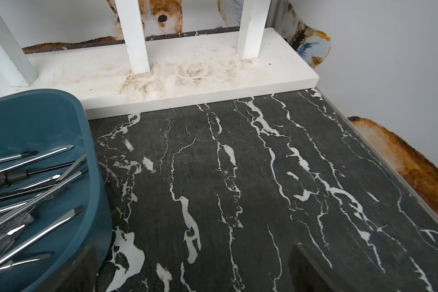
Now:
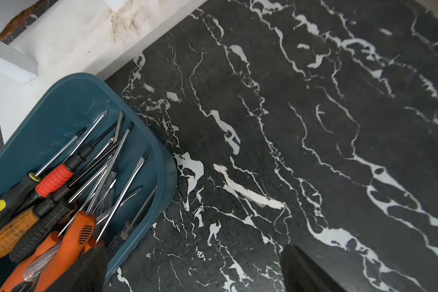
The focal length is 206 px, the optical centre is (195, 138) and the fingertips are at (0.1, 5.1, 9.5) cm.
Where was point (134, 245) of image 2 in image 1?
out of view
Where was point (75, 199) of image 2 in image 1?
out of view
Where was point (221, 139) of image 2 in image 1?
[179, 235]
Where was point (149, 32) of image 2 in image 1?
[154, 100]
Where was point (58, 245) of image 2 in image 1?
out of view
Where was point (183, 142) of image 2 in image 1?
[134, 218]
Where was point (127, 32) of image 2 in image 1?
[135, 91]
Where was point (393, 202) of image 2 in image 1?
out of view
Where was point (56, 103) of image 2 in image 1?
[24, 109]
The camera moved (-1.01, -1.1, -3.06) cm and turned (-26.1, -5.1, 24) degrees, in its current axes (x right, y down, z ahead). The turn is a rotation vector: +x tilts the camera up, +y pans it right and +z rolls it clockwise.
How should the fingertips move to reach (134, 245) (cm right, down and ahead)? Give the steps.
In image 1: out of view, so can't triangulate
Depth ≈ 17.7 cm
Right of the camera ≈ -5.2 cm
Down from the camera ≈ 8.5 cm
Offset = (right, down, depth) - fingertips = (-5.2, 8.5, 17.7) - (0.1, 5.1, 9.5) = (-5.3, 3.4, 8.2) cm
Between the fingers? no
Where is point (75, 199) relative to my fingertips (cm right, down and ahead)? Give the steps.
In image 1: out of view, so can't triangulate
Depth ≈ 23.9 cm
Right of the camera ≈ -13.8 cm
Down from the camera ≈ 6.5 cm
Offset = (right, down, depth) - fingertips = (-13.8, 6.5, 23.9) - (0.1, 5.1, 9.5) = (-13.9, 1.4, 14.4) cm
Between the fingers? no
